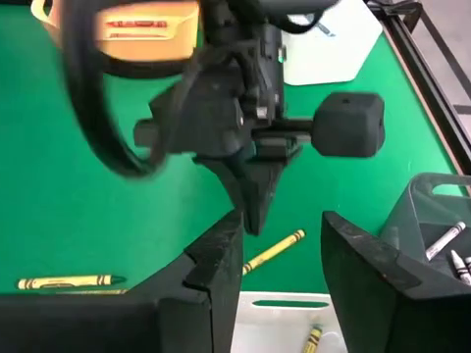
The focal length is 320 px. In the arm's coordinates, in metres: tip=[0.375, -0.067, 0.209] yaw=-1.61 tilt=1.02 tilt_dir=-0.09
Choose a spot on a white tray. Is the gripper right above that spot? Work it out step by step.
White tray: at (272, 329)
Spot straight below the gripper: (251, 342)
Gap right in the image: about 0.018 m
Gap up in the image: about 0.010 m
Image right, in the arm's axes = (cos(yaw), sin(yaw)) = (cos(-1.61), sin(-1.61)) = (-0.039, -0.999)
Image up, in the arm's axes = (-sin(yaw), cos(yaw)) = (0.999, -0.039)
Move = gap right * image right + gap up * image up = 0.018 * (-0.039, -0.999) + 0.010 * (0.999, -0.039) = (0.009, -0.018) m
Goal = tip + move = (0.375, -0.067) + (0.009, -0.018) = (0.384, -0.085) m
Length of the move = sqrt(0.009^2 + (-0.018)^2) = 0.02012 m
Lined up (within 0.02 m)? 0.02012 >= 0.02, so no
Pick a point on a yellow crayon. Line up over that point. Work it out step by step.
Yellow crayon: at (104, 279)
Spot straight below the gripper: (251, 342)
Gap right in the image: about -0.133 m
Gap up in the image: about 0.047 m
Image right, in the arm's axes = (cos(yaw), sin(yaw)) = (cos(-1.61), sin(-1.61)) = (-0.039, -0.999)
Image up, in the arm's axes = (-sin(yaw), cos(yaw)) = (0.999, -0.039)
Move = gap right * image right + gap up * image up = -0.133 * (-0.039, -0.999) + 0.047 * (0.999, -0.039) = (0.052, 0.131) m
Goal = tip + move = (0.375, -0.067) + (0.052, 0.131) = (0.427, 0.064) m
Length of the move = sqrt(0.052^2 + 0.131^2) = 0.141 m
Lined up already (within 0.02 m)? 0.141 >= 0.02, so no
